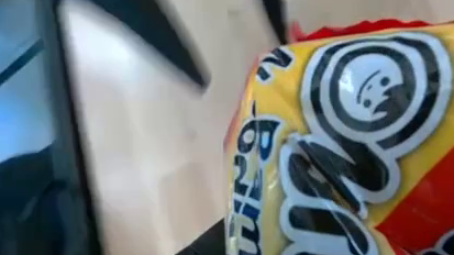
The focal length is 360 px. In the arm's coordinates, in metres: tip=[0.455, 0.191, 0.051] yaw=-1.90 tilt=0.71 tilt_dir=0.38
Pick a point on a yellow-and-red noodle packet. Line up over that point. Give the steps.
Yellow-and-red noodle packet: at (390, 157)
Going straight down, the gripper lands at: (363, 217)
Error right in the picture ≈ 0.032 m
Error up in the picture ≈ 0.011 m
Picture right, in the arm's axes = (cos(yaw), sin(yaw)) = (cos(-1.90), sin(-1.90)) = (-0.323, -0.946)
Picture up, in the arm's axes = (-sin(yaw), cos(yaw)) = (0.946, -0.323)
Move = error right × picture right + error up × picture up = 0.032 × (-0.323, -0.946) + 0.011 × (0.946, -0.323) = (0.000, -0.034) m
Target = tip + move = (0.455, 0.191) + (0.000, -0.034) = (0.455, 0.157) m
Distance to move = √(0.000² + (-0.034)²) = 0.034 m
Lined up to begin with (within 0.02 m)? 0.034 ≥ 0.02, so no
